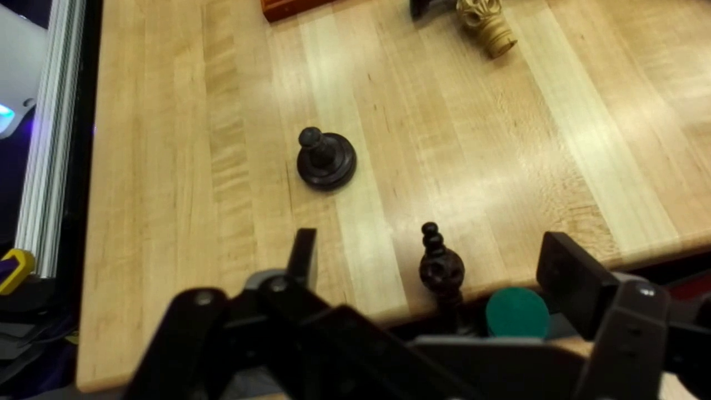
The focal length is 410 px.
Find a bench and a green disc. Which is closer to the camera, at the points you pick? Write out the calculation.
Bench: pixel (194, 222), depth ≈ 26.3 cm
Green disc: pixel (518, 313), depth ≈ 19.4 cm
Depths: 19.4 < 26.3
Answer: green disc
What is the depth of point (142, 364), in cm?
8.4
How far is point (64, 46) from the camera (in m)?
0.473
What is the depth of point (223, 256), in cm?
25.0
